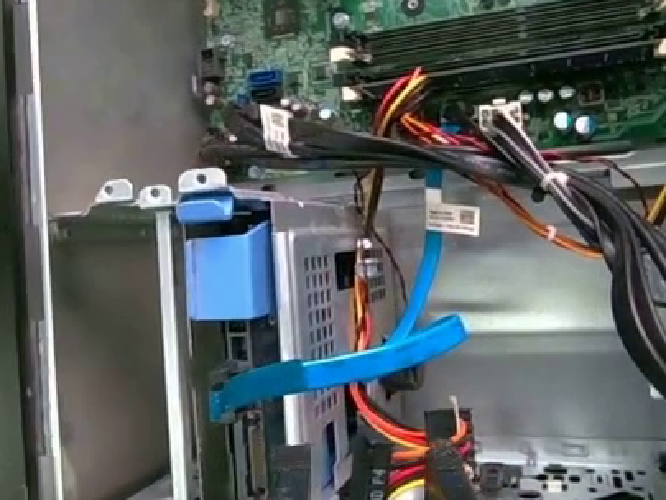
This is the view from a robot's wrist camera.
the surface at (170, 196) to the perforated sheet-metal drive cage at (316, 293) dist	6 centimetres
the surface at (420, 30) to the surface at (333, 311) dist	15 centimetres
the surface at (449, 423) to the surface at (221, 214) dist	10 centimetres
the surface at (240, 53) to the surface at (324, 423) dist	21 centimetres
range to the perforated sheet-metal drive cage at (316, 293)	24 centimetres
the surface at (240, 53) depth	36 centimetres
